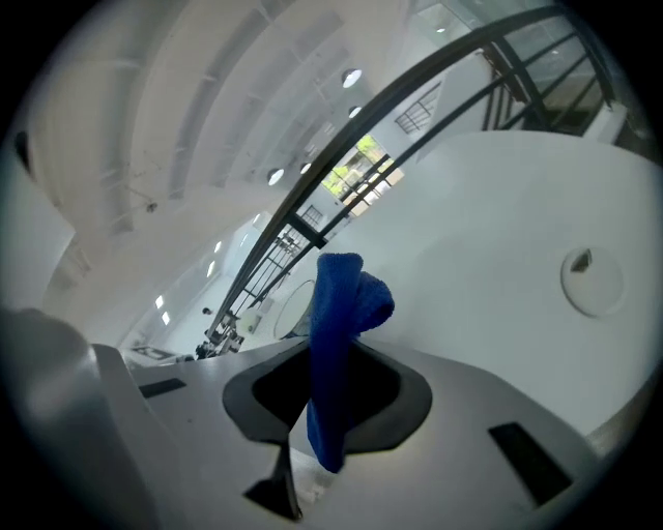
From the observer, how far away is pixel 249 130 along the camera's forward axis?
10.659 feet

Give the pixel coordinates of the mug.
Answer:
[294,307]

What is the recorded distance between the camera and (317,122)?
4857 mm

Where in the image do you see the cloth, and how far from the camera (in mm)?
(337, 332), 92 mm

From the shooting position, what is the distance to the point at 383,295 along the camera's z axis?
0.101 metres

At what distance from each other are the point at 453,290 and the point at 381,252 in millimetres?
178

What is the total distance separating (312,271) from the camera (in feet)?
2.168

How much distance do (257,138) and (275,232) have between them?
16.133 feet

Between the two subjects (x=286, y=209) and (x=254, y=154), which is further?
(x=254, y=154)

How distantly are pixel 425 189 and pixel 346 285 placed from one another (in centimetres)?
37.2

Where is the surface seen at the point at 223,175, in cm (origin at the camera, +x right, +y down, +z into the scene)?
(-309.5, -247.9, 362.9)

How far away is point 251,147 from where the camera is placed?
375.3cm

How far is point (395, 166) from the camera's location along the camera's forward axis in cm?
57.9

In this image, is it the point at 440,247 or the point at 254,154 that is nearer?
the point at 440,247

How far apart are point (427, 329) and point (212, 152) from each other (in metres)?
4.915

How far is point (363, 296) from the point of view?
0.326 feet

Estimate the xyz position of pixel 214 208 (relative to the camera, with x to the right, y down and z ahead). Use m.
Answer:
(-3.366, -1.543, 3.798)

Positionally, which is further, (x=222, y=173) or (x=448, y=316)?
(x=222, y=173)

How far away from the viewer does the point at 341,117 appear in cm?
485.4
